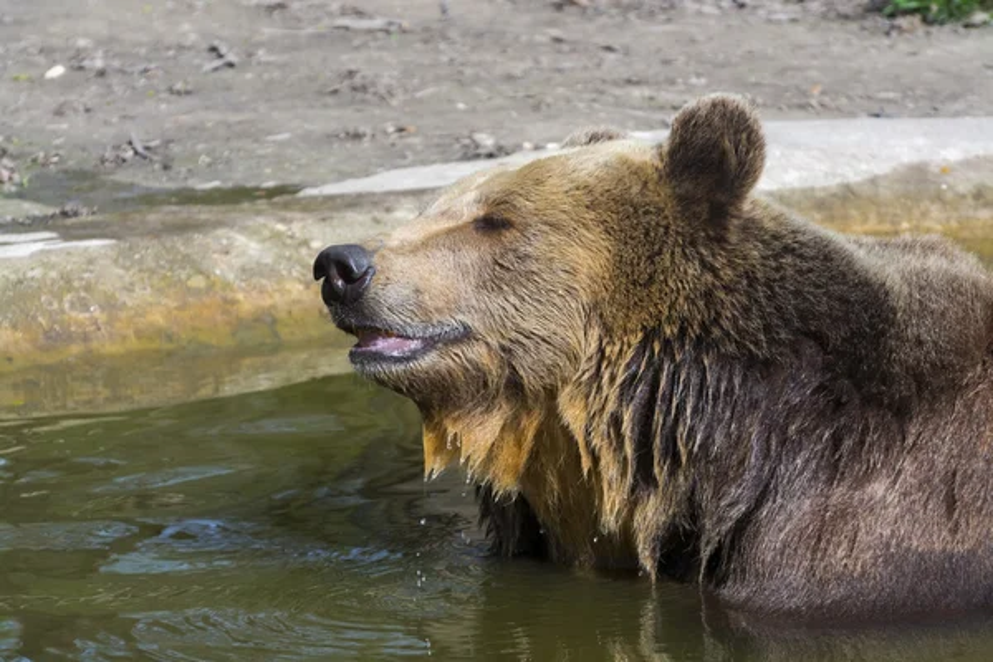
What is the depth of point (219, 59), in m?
14.51
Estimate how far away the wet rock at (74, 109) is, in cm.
1303.9
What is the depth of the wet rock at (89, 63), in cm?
1439.8
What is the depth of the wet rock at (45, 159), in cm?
1136.7
